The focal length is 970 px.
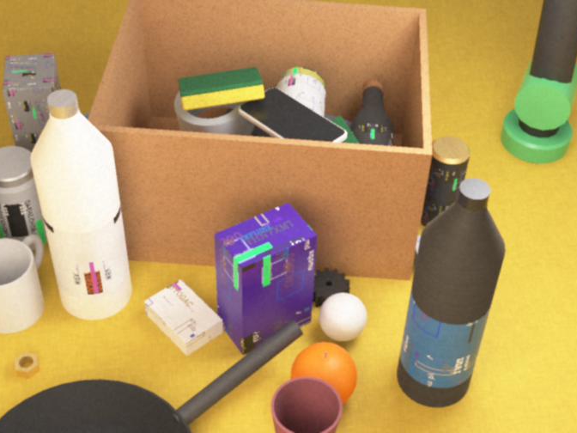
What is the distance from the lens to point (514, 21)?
1693 mm

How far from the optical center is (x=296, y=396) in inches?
41.35

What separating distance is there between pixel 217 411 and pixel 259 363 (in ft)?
0.26

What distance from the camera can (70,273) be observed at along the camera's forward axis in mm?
1147

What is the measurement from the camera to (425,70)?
1.22 meters

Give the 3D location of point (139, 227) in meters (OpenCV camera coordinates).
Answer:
(-0.188, 0.014, 1.229)

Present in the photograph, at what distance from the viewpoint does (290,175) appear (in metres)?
1.15

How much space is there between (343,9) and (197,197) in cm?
34.4

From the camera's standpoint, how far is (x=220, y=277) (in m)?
1.13

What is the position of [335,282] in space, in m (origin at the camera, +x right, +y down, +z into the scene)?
(0.059, 0.083, 1.230)

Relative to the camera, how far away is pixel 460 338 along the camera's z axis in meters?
1.03

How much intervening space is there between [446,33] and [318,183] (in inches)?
24.68

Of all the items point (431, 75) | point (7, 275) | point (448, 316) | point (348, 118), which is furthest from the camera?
point (431, 75)

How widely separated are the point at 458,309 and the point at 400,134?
0.52 meters

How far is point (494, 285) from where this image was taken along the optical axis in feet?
3.27

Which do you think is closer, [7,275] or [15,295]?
[15,295]

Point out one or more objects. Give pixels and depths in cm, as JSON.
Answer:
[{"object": "nut", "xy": [25, 360], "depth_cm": 115.2}, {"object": "ball", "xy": [343, 317], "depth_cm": 115.0}, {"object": "can", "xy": [444, 175], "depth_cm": 124.7}, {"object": "box", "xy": [264, 275], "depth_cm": 109.1}]

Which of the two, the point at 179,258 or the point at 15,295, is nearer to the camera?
the point at 15,295
